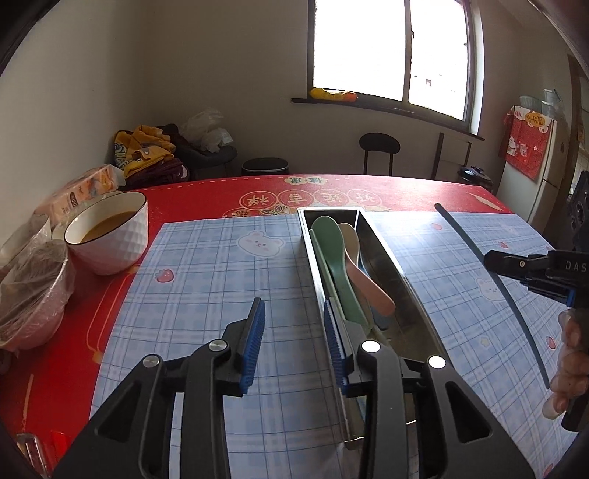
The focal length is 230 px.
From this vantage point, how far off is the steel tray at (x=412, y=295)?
18.7 cm.
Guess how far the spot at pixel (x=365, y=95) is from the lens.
113.1 cm.
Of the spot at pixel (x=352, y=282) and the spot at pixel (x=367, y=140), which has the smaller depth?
The spot at pixel (x=352, y=282).
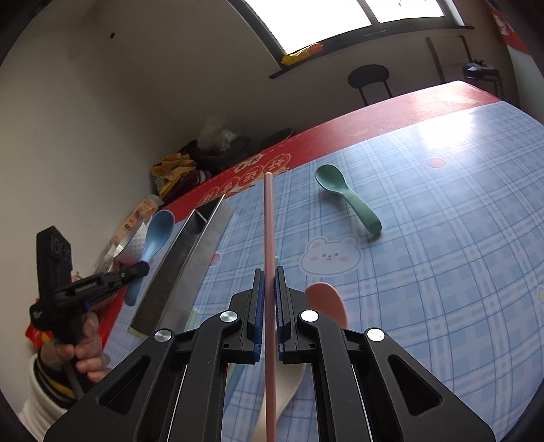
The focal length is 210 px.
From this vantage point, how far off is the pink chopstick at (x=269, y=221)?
14.1 cm.
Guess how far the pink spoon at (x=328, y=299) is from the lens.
15.3 cm.
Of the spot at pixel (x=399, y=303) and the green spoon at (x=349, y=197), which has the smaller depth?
The spot at pixel (x=399, y=303).
